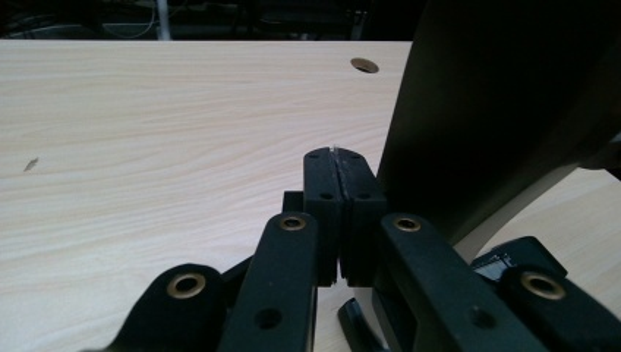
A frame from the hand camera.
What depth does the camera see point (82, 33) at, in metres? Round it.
1.44 m
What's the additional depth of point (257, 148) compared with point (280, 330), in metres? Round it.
0.29 m
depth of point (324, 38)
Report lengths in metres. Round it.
1.27 m
